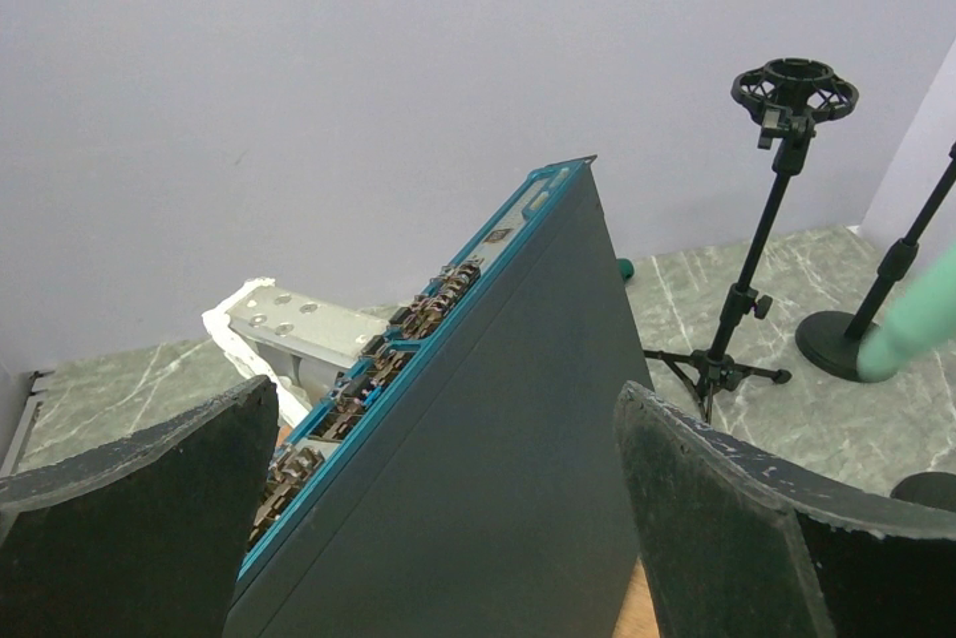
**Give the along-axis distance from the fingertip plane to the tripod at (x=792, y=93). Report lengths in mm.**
That'd be 343 mm.

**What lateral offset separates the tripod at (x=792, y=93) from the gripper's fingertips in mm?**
Best guess: 257 mm to the right.

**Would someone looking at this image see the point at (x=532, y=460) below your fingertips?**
Yes.

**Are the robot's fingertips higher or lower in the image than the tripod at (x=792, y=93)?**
The robot's fingertips are lower in the image.

